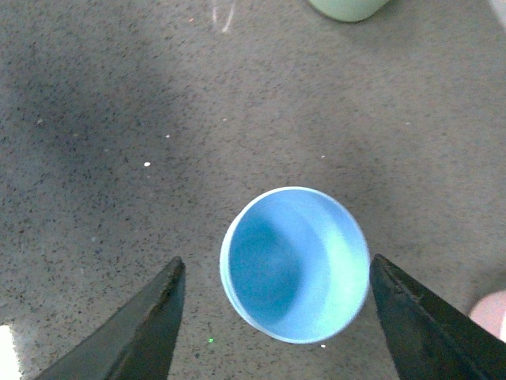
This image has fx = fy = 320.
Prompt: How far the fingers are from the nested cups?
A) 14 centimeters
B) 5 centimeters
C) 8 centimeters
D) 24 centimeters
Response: A) 14 centimeters

